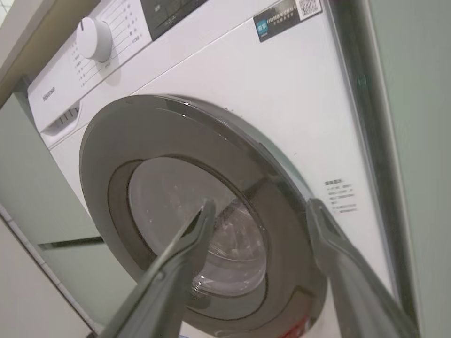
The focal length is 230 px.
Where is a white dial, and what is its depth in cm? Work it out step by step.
Position in the image: (93, 32)
Opposite edges: (88, 58), (99, 21)
Apparent span = sqrt((99 - 88)**2 + (58 - 21)**2) = 39 px
True span ~ 5.3 cm
Depth = focal length * true span / apparent span = 230 * 5.3 / 39 = 31.3 cm
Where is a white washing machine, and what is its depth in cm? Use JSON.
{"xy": [195, 109], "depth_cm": 26.8}
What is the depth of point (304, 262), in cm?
31.7
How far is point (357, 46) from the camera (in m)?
0.24
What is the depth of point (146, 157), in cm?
36.9
